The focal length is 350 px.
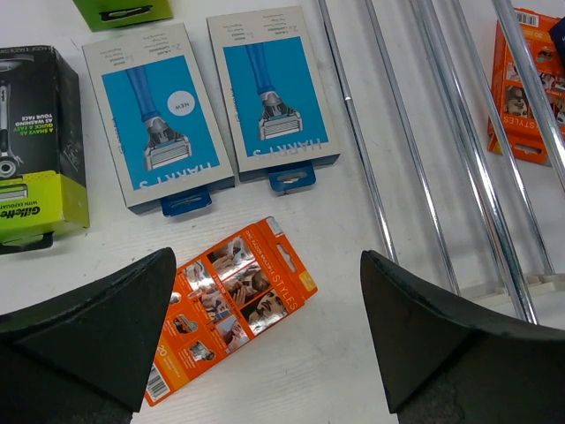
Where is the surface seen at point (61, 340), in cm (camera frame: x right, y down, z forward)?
(-4.6, 2.6, 7.2)

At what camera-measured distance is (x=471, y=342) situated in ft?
0.208

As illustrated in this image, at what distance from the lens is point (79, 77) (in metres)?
0.394

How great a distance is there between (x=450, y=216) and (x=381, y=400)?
0.719 ft

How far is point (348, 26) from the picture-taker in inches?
17.40

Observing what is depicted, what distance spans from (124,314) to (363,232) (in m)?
0.324

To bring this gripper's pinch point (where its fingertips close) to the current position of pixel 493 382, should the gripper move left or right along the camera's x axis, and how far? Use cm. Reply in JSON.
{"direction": "right", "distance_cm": 4.1}

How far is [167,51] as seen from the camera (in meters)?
0.376

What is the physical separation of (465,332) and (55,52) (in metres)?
0.428

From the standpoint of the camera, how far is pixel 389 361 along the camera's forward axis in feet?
0.360

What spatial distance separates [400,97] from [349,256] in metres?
0.206

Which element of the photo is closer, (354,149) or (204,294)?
(204,294)

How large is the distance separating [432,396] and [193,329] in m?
0.286

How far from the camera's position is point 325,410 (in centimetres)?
35.4

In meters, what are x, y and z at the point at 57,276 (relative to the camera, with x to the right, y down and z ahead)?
(-0.230, 0.063, 0.354)

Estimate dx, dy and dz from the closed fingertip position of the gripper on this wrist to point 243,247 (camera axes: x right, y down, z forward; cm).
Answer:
(-3.3, 1.5, 20.3)

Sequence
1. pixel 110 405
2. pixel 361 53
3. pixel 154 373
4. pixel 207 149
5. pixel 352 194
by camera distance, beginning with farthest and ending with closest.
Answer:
pixel 361 53 > pixel 352 194 > pixel 207 149 > pixel 154 373 > pixel 110 405

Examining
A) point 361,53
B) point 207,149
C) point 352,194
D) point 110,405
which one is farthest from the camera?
point 361,53

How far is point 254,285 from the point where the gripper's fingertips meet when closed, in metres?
0.204

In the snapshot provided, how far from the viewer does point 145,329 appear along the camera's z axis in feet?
0.381

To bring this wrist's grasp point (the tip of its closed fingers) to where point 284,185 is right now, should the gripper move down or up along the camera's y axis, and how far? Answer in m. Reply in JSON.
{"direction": "up", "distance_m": 0.049}

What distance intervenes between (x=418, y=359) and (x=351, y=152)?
345 mm

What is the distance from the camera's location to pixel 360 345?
0.370 metres

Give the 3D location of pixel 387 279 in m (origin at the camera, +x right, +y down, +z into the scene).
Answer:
(0.035, 0.021, 0.112)

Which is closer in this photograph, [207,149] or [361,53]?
[207,149]

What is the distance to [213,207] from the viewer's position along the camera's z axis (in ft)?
1.255
